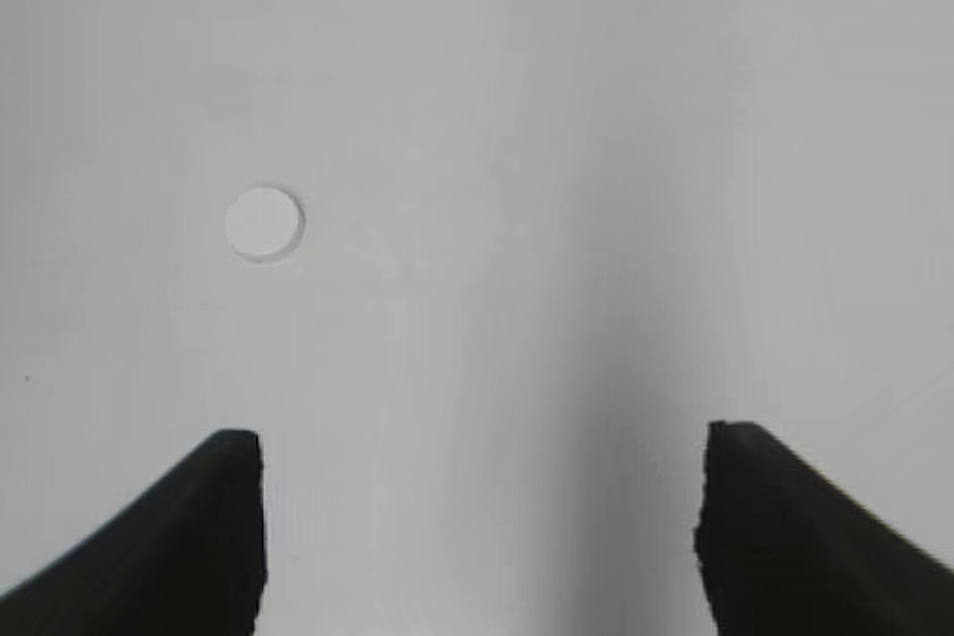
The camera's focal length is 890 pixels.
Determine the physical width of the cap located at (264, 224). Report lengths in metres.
0.043 metres.
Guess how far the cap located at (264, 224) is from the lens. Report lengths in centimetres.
47.3 centimetres.
